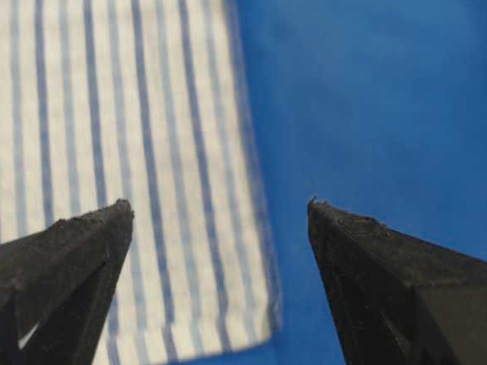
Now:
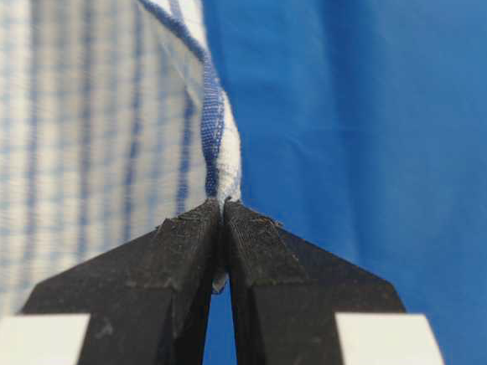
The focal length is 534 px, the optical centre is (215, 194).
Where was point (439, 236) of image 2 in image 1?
hidden
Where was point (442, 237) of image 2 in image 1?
hidden
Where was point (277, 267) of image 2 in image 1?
on the gripper
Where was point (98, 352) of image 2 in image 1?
on the gripper
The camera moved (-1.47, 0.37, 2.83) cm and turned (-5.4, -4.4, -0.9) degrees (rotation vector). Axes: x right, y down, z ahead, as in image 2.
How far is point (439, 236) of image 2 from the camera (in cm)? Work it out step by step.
Match in image 1: hidden, so can't triangulate
Depth ≈ 22.7 cm
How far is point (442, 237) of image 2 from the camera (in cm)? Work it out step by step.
Match in image 1: hidden, so can't triangulate
Depth ≈ 22.7 cm
